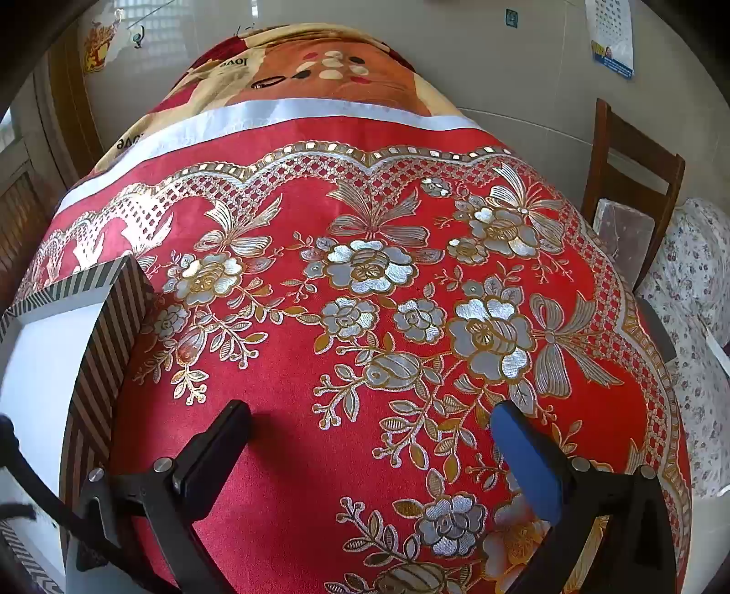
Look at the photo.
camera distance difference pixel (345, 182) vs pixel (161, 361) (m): 0.070
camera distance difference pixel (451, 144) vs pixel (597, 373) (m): 0.100
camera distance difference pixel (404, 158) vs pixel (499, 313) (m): 0.067
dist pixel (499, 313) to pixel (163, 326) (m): 0.197
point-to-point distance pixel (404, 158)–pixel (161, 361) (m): 0.233
